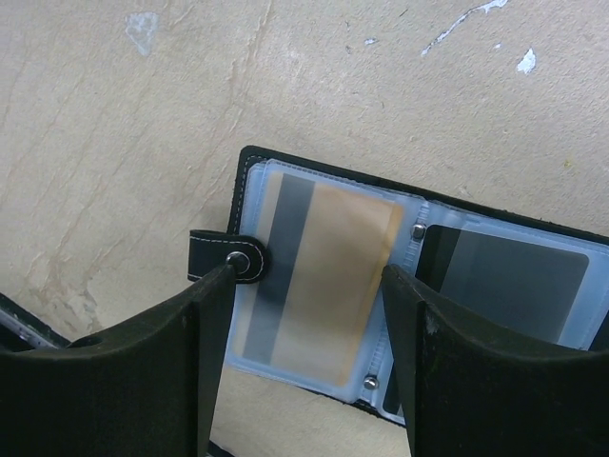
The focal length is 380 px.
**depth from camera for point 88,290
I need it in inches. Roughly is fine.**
approximately 8 in

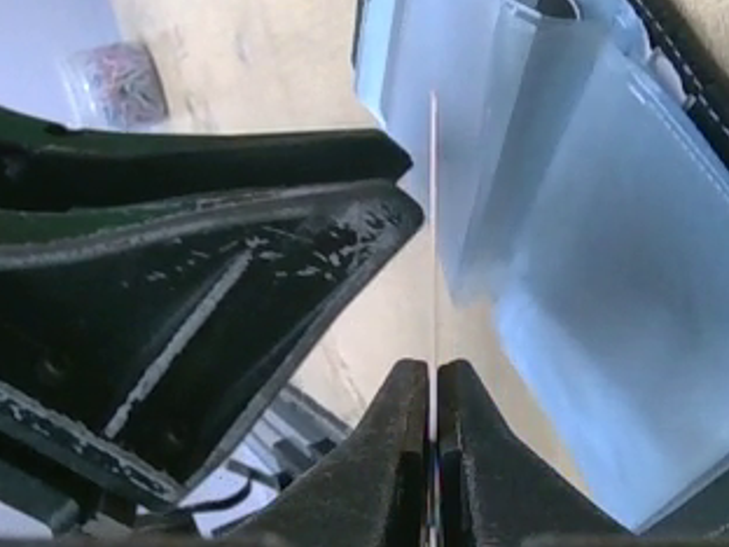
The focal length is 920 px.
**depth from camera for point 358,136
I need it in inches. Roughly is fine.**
approximately 8 in

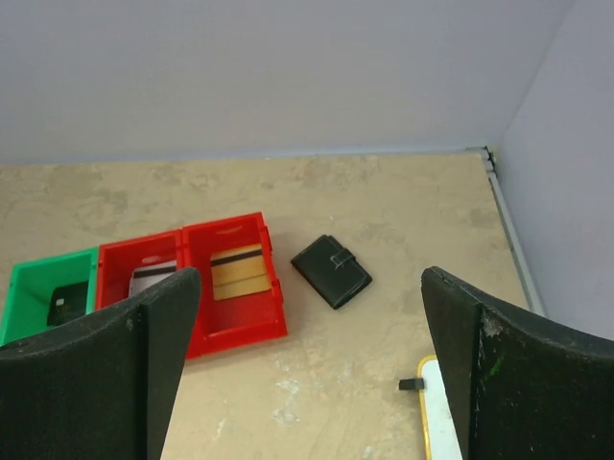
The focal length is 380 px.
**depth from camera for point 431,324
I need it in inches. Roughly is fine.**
approximately 6 in

